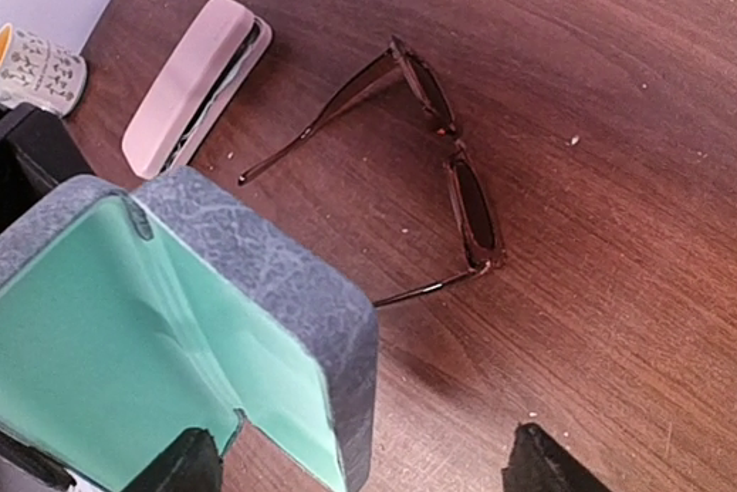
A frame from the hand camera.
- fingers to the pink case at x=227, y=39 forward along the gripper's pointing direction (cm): 30.6
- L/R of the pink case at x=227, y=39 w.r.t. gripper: left
